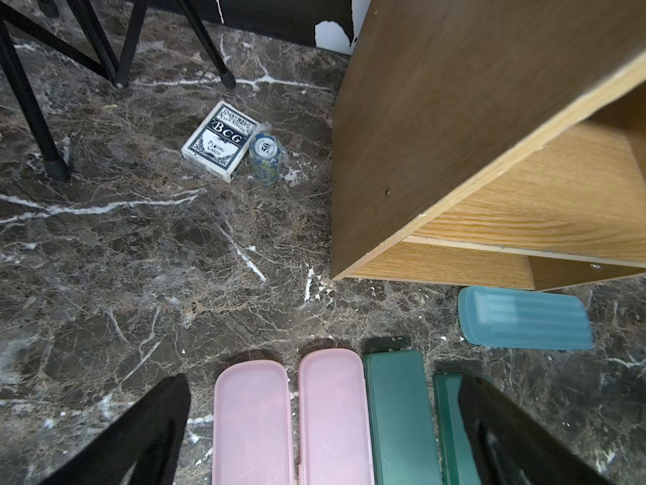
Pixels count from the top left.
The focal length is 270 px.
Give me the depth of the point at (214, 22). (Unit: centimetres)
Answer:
44.7 centimetres
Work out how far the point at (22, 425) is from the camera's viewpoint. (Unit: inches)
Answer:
9.9 inches
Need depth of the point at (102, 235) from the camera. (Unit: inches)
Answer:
12.3 inches
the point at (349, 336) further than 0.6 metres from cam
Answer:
nope
